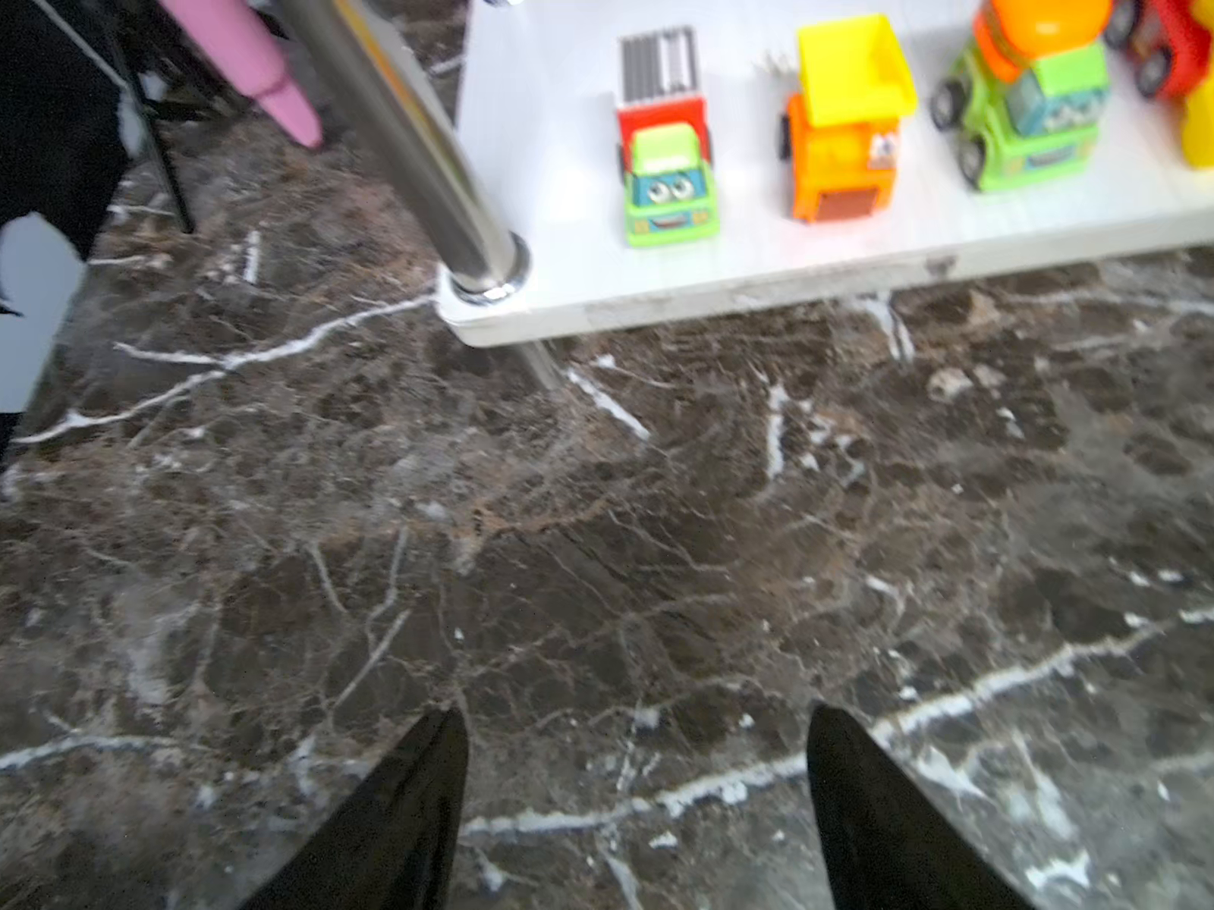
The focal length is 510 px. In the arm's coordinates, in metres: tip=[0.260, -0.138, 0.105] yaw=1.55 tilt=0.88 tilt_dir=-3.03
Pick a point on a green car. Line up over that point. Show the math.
Green car: at (1029, 124)
Going straight down, the gripper lands at: (677, 702)
Gap right in the picture ≈ 0.110 m
Gap up in the picture ≈ 0.139 m
Picture right, in the arm's axes = (cos(yaw), sin(yaw)) = (cos(1.55), sin(1.55)) = (0.021, 1.000)
Picture up, in the arm's axes = (-sin(yaw), cos(yaw)) = (-1.000, 0.021)
Move = gap right × picture right + gap up × picture up = 0.110 × (0.021, 1.000) + 0.139 × (-1.000, 0.021) = (-0.137, 0.113) m
Target = tip + move = (0.260, -0.138) + (-0.137, 0.113) = (0.123, -0.025) m
Length of the move = √((-0.137)² + 0.113²) = 0.178 m
Lined up before moving (within 0.02 m)? 0.178 ≥ 0.02, so no
